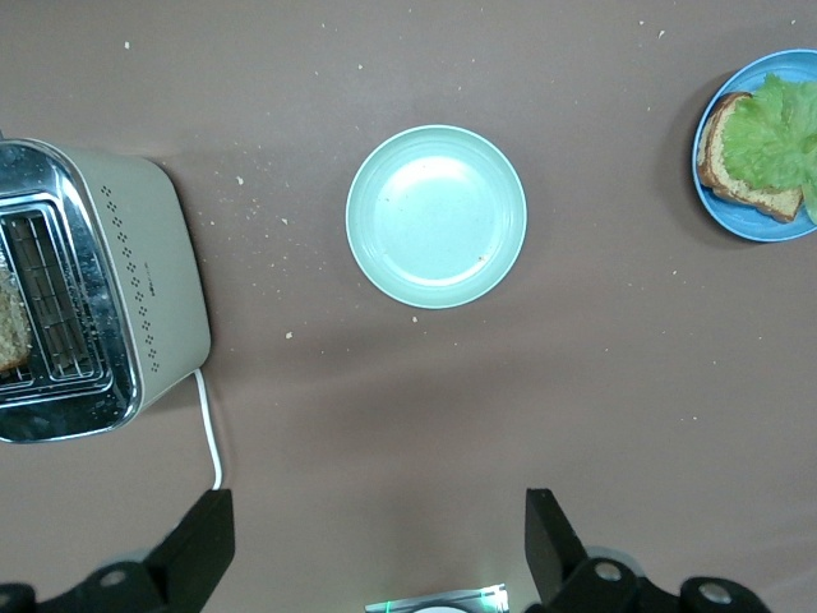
Would a move to the left bring the gripper in line with the blue plate near <435, 207>? True or false?
=> false
Relative to the gripper's current aim, how far over and up or down is the toaster? Roughly is fine. Reply in plain English.
=> The gripper is lined up with the toaster once it moves 0.24 meters to the left and 0.08 meters up.
how far do I still have to push forward to be even with the blue plate near <435, 207>
Roughly is fine. Reply in plain English.
=> Only counting the approach direction, the blue plate near <435, 207> is forward of the fingertip plane by 0.41 meters.
Tell me the up/down offset of the blue plate near <435, 207> relative to the end effector's line of sight in the wrist image. Roughly is fine. Reply in plain English.
=> The up/down offset of the blue plate near <435, 207> from the tool axis, in the gripper's own frame, is 0.14 meters up.
Along the approach axis only, how far from the fingertips to the toaster? Roughly is fine. Reply in plain English.
=> Projected onto the approach axis, the distance from the fingertips to the toaster comes to 0.23 meters.
